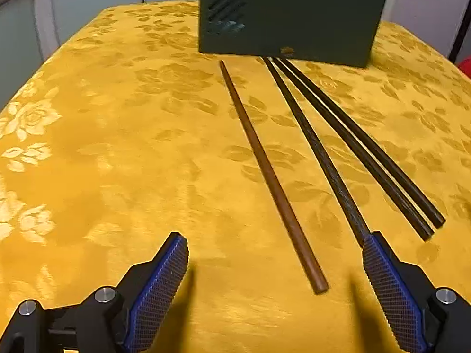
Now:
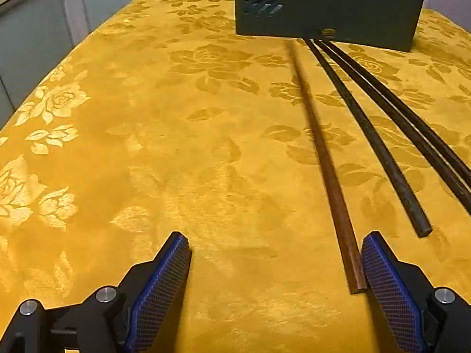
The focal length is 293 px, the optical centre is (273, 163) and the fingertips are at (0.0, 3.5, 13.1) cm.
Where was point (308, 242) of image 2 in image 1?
[260, 253]
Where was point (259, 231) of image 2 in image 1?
[217, 244]
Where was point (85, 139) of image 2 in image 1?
[59, 158]
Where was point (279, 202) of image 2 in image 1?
[235, 218]
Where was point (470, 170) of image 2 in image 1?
[415, 184]
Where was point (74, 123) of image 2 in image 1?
[47, 141]
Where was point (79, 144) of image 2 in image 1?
[53, 162]
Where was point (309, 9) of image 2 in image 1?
[269, 29]
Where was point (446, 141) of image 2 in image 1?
[393, 157]
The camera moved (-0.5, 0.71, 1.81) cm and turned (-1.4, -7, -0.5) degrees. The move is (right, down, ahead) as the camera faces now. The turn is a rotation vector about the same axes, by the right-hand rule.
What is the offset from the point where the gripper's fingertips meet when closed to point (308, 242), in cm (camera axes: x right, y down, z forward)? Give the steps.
In image 1: (260, 253)
Lens distortion: too large to triangulate
Depth ≈ 12.9 cm
Right of the camera = (x − centre x) × depth / focal length = (308 − 273) × 12.9 / 293 = 1.5 cm
Down from the camera = (y − centre y) × depth / focal length = (242 − 163) × 12.9 / 293 = 3.5 cm
From the fingertips = (right, down, depth) − fingertips = (1.5, 3.5, 12.9) − (0.0, 3.5, 13.1) = (1.5, 0.0, -0.2) cm
Between the fingers? yes
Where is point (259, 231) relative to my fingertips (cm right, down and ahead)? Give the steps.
In image 1: (217, 244)
Lens distortion: small
Without the rotation = (217, 244) rotated by (1.4, 7, 0.5) degrees = (253, 235)
Disparity in x = 253 − 259 = -6 px, too small to triangulate
Depth ≈ 13.3 cm
Right of the camera = (x − centre x) × depth / focal length = (259 − 273) × 13.3 / 293 = -0.6 cm
Down from the camera = (y − centre y) × depth / focal length = (231 − 163) × 13.3 / 293 = 3.1 cm
From the fingertips = (right, down, depth) − fingertips = (-0.6, 3.1, 13.3) − (0.0, 3.5, 13.1) = (-0.6, -0.4, 0.2) cm
Between the fingers? yes
